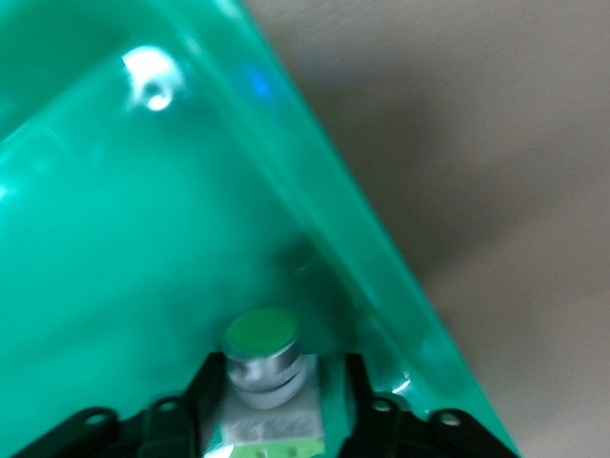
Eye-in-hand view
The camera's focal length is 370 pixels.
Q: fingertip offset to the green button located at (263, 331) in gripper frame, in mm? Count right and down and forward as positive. -5, -32, -35
